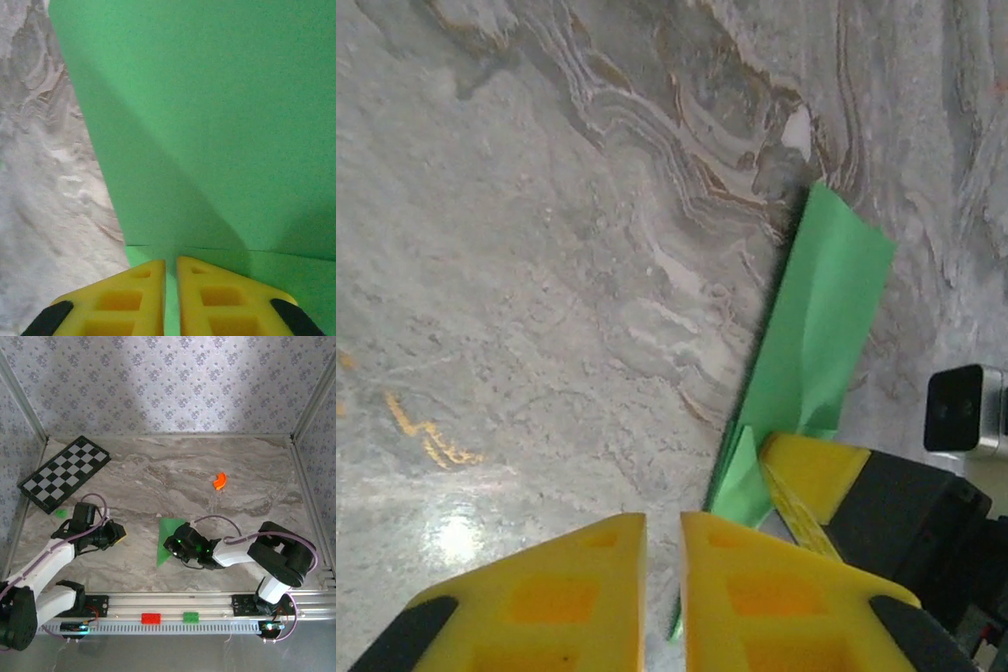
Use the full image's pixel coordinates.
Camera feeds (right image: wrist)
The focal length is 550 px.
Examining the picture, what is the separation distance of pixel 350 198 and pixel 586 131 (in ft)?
0.202

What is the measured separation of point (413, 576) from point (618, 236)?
10.6 centimetres

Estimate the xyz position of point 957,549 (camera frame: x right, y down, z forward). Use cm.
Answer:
(11.0, 8.3, 21.4)

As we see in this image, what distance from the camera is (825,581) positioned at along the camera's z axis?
2.63 inches

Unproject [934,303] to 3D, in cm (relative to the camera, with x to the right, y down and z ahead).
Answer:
(17.1, -2.1, 36.2)

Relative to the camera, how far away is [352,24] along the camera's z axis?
10.1 cm

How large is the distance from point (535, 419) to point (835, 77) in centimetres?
17.7

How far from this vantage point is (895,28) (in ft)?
0.807

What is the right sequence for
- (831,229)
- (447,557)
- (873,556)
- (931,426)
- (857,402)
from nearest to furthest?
1. (447,557)
2. (873,556)
3. (831,229)
4. (931,426)
5. (857,402)

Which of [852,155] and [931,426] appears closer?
[852,155]

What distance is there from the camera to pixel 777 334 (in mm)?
230

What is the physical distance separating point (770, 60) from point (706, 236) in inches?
2.57

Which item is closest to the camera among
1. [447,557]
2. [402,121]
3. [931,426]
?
[402,121]

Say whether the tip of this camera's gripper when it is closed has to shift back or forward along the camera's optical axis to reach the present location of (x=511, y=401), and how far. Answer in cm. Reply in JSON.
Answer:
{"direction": "forward", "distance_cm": 5.4}

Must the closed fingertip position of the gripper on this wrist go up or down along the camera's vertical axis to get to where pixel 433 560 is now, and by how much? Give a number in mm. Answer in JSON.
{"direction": "down", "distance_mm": 23}

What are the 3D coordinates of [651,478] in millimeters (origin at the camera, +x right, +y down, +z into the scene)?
(-7, 51, 196)

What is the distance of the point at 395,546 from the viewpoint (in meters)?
0.132

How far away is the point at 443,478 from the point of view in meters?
0.137

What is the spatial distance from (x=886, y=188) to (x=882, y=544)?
16.9 centimetres

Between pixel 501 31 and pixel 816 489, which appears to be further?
pixel 816 489

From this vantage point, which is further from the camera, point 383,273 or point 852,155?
point 852,155

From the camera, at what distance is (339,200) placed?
10.6cm

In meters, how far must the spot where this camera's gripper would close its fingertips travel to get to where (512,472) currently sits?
0.073

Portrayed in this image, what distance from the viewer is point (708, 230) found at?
0.615 ft

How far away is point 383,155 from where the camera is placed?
0.362ft

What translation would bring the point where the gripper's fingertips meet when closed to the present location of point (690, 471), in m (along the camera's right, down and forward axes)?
(0.009, 0.017, 0.119)
